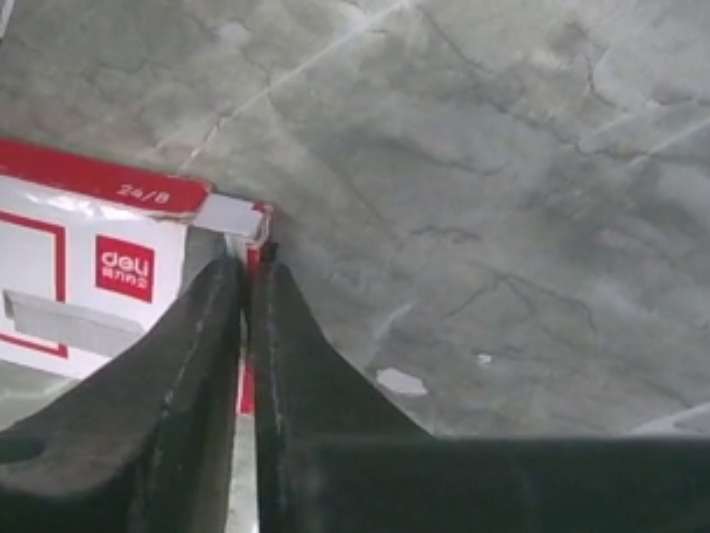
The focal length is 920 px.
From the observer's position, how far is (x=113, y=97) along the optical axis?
0.14 m

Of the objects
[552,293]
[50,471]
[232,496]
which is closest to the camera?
[50,471]

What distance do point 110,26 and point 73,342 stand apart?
0.184 ft

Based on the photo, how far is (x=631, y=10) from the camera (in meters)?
0.11

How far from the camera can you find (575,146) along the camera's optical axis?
126mm

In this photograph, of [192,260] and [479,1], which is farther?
[192,260]

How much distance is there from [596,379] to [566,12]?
60mm

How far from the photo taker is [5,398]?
186 millimetres

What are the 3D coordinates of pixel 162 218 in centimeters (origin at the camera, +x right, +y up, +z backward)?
(-2.9, 0.7, -13.8)

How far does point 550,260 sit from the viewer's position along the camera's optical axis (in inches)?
5.41

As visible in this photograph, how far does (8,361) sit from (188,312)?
0.06m

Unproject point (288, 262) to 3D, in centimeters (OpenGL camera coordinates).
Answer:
(-1.1, 0.1, -14.9)

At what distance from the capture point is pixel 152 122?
13.9 centimetres

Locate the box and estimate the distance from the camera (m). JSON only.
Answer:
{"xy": [17, 246], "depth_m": 0.146}

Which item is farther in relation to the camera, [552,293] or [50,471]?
[552,293]

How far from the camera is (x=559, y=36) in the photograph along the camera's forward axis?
4.64 inches

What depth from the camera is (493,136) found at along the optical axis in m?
0.13

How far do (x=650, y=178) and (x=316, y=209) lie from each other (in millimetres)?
48
